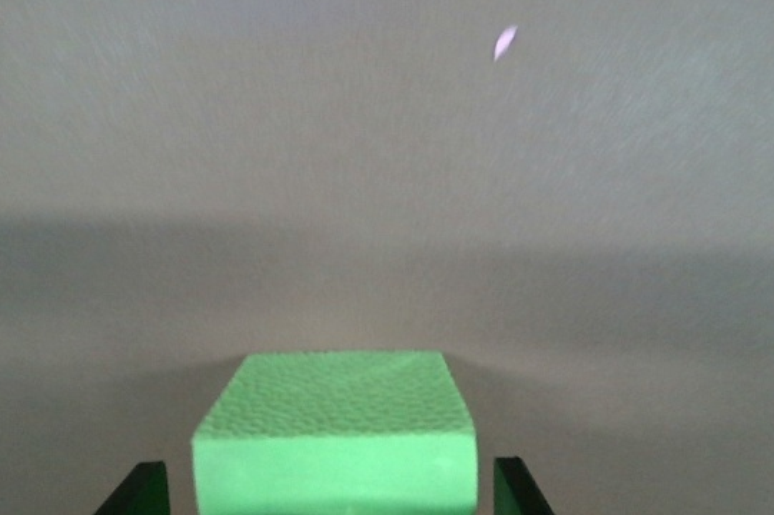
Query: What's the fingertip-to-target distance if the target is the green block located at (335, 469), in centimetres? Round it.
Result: Approximately 5 cm.
